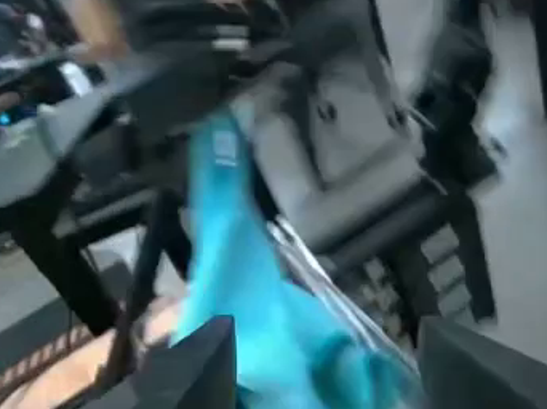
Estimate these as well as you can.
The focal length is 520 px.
> I want to know the distance between the gripper fingertips and the blue towel at column 317, row 385. In metres, please.
0.180 m
